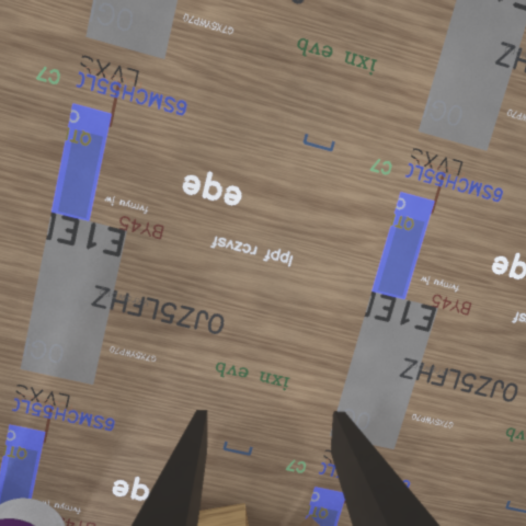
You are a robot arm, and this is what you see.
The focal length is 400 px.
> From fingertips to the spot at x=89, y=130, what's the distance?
The separation between the fingertips and the spot at x=89, y=130 measures 0.166 meters.
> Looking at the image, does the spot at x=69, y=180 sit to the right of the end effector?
No.
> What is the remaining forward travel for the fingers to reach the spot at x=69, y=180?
In the gripper's forward direction, the gap from the tips to the spot at x=69, y=180 measures 0.095 meters.
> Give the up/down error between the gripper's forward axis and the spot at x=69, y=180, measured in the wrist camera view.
Aligning the fingers with the spot at x=69, y=180, as seen in the wrist camera, takes a vertical move of 0.080 meters up.
